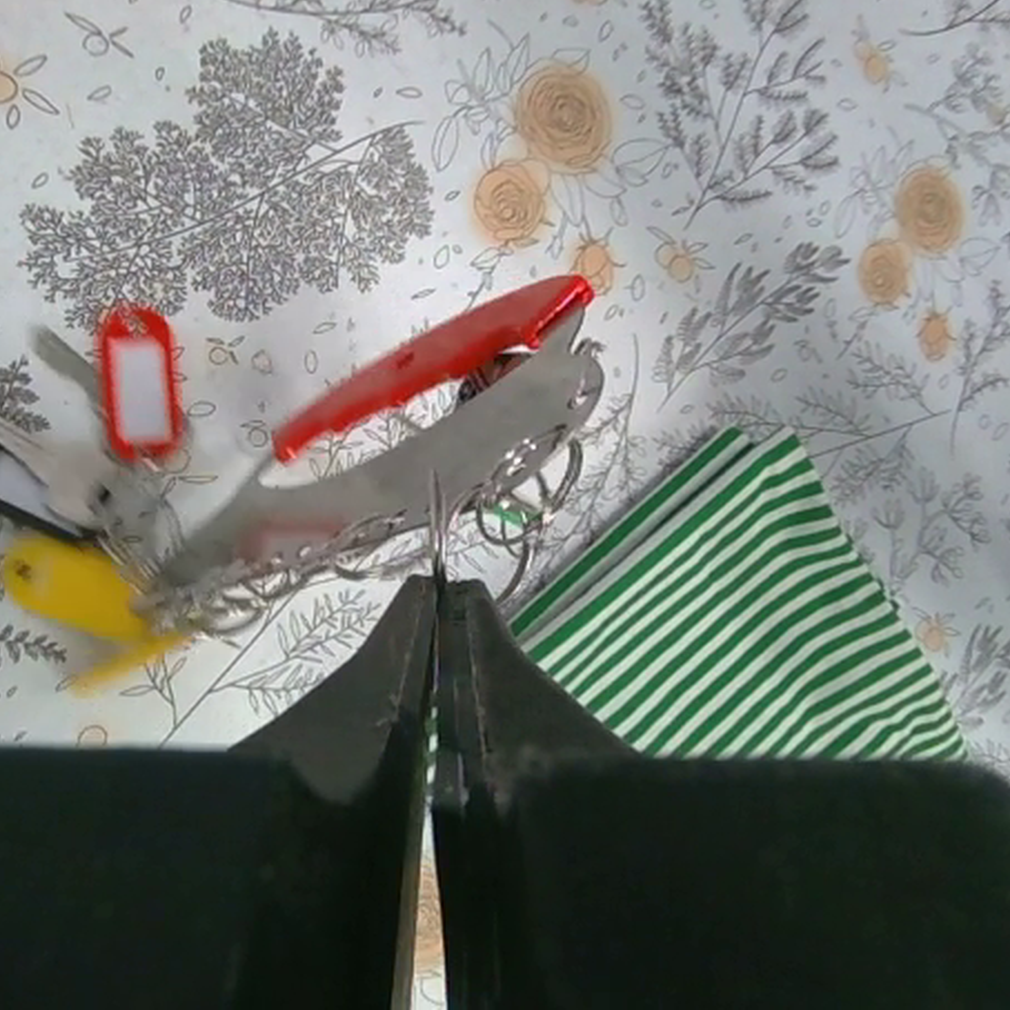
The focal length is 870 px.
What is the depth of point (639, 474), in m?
0.33
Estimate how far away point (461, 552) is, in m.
0.30
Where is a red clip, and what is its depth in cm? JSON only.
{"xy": [134, 337], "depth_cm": 26.4}
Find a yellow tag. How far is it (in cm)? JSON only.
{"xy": [72, 586], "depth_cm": 25.6}
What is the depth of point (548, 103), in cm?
31.5
